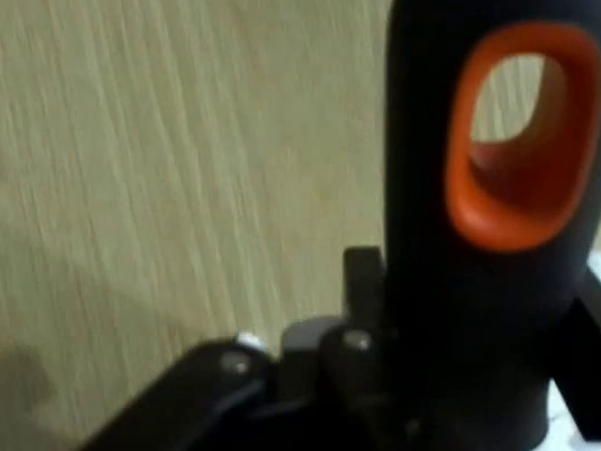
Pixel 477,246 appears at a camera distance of 12.3 cm.
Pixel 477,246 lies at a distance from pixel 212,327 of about 19.2 cm.
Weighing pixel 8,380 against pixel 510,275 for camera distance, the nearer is pixel 510,275.
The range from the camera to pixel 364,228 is 29.9 cm.
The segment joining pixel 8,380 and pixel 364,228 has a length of 14.2 cm.
